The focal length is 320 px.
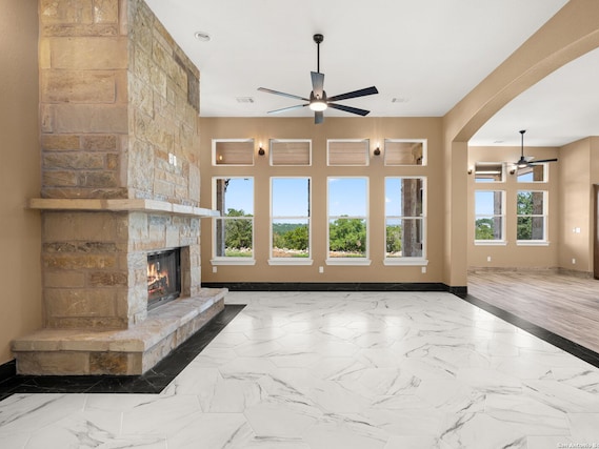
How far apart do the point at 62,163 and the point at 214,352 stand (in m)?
2.34

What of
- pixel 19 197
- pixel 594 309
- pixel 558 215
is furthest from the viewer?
pixel 558 215

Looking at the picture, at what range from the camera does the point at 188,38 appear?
388cm

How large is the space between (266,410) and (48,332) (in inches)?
83.3

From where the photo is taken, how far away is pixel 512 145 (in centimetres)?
855

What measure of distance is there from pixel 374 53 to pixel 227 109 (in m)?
3.14

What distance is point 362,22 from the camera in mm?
3469

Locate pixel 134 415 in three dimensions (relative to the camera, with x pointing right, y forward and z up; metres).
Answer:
(-1.14, 2.23, -1.33)

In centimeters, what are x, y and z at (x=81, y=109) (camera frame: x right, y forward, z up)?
(-203, 303, 107)

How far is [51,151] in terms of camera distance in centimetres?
302

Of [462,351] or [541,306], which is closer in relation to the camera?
[462,351]

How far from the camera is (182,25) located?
3.65 m

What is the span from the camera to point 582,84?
4.83 m

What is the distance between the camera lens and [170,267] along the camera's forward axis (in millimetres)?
4174

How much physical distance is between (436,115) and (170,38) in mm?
4949

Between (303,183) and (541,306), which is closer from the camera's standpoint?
(541,306)

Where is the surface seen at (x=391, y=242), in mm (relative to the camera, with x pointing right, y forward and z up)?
(1984, 6712, -387)

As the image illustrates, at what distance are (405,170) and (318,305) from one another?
10.8 feet

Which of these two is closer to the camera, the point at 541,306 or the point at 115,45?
the point at 115,45

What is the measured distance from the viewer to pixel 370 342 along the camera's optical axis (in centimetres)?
353

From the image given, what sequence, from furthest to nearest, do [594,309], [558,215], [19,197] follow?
[558,215]
[594,309]
[19,197]

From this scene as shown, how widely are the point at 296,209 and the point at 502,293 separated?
173 inches

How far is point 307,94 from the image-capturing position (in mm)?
5416
